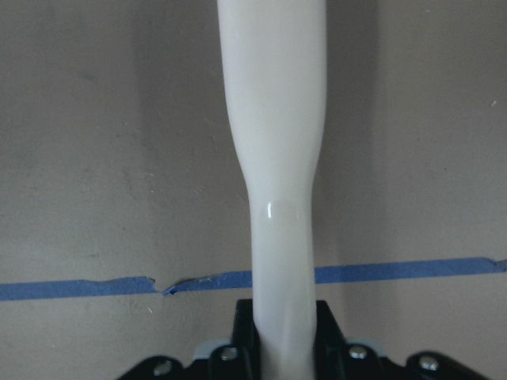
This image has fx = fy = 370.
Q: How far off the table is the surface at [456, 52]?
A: 0.0 in.
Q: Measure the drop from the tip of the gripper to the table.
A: 1.9 in.
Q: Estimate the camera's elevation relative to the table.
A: 7.8 in.
